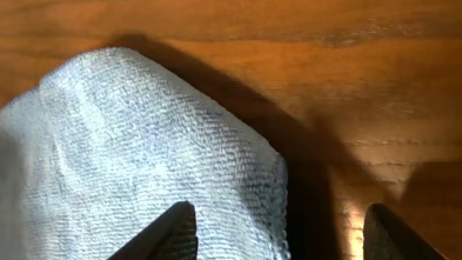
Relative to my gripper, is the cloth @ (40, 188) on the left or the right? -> left
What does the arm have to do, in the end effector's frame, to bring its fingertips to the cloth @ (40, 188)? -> left by 12.6cm, down by 5.7cm and forward by 8.7cm
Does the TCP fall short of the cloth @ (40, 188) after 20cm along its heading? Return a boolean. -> false
